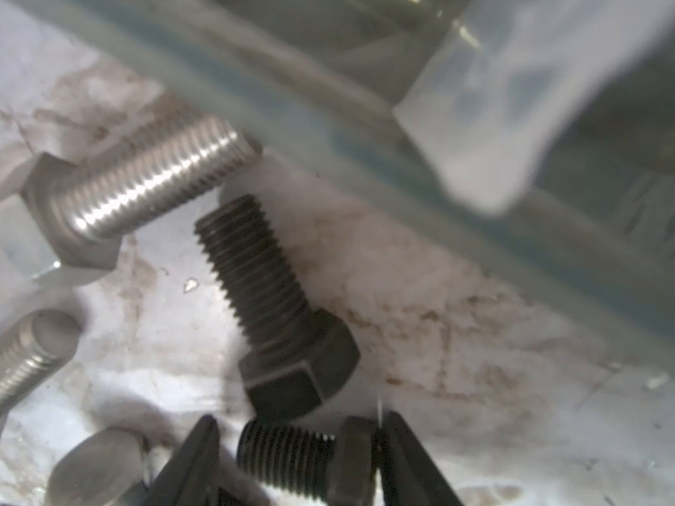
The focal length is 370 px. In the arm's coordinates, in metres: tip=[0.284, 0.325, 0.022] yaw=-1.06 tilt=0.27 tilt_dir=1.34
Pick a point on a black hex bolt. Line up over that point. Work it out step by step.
Black hex bolt: pixel (305, 461)
Spot straight below the gripper: (295, 435)
Gap right in the picture ≈ 0.004 m
Gap up in the picture ≈ 0.000 m
Picture right, in the arm's axes = (cos(yaw), sin(yaw)) = (cos(-1.06), sin(-1.06)) = (0.489, -0.872)
Picture up, in the arm's axes = (-sin(yaw), cos(yaw)) = (0.872, 0.489)
Move = gap right * picture right + gap up * picture up = 0.004 * (0.489, -0.872) + 0.000 * (0.872, 0.489) = (0.002, -0.003) m
New position = tip + move = (0.284, 0.325) + (0.002, -0.003) = (0.286, 0.322) m
Length of the move = sqrt(0.002^2 + (-0.003)^2) = 0.004 m
Already lined up (within 0.02 m)? 0.004 < 0.02, so yes
